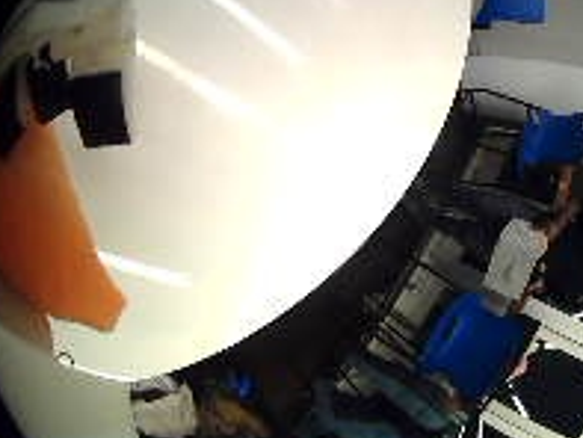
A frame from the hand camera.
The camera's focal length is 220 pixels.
For this image, determine the depth of point 217,143. I need it in centimetres. 18.5 cm from the camera.
For this image, determine the depth of point 430,51. I need it in centimetres. 22.7 cm from the camera.
For this image, determine the depth of point 427,39. I need it in centimetres. 21.8 cm from the camera.
For this image, determine the depth of point 398,223. I need it in centimetres. 163.7 cm from the camera.
For this image, determine the depth of point 466,170. I need it in centimetres. 190.5 cm from the camera.
For this image, determine the depth of point 170,238. I need it in centimetres. 19.0 cm from the camera.
